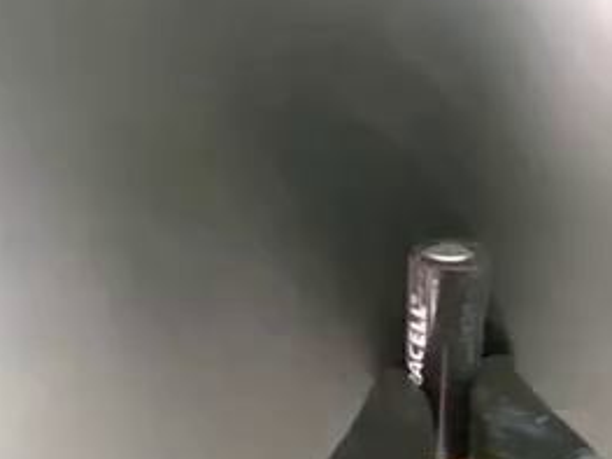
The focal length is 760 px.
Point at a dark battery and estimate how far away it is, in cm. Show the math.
Location: (450, 262)
Opposite edges: (405, 349), (479, 352)
Apparent span = √((479 - 405)² + (352 - 349)²) = 74 px
True span ≈ 1.1 cm
Depth = focal length × true span / apparent span = 760 × 1.1 / 74 = 11.3 cm
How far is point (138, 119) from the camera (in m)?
0.11
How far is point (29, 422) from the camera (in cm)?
13.4
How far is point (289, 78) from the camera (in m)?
0.11
